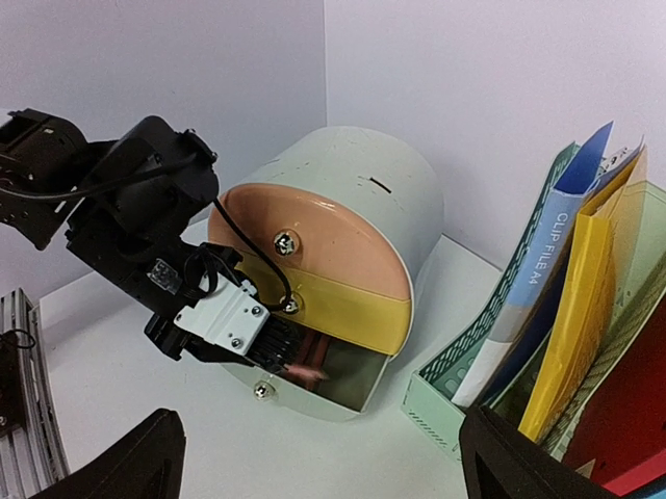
* **the yellow drawer at 355,308 depth value (cm):** 32
* **distance between the grey drawer at 350,379 and the peach drawer at 312,233 (cm):** 15
* **camera range to the grey drawer at 350,379 (cm):** 33
* **estimated 3D distance, the yellow drawer at 355,308 to the spot at pixel 159,252 (cm):** 18
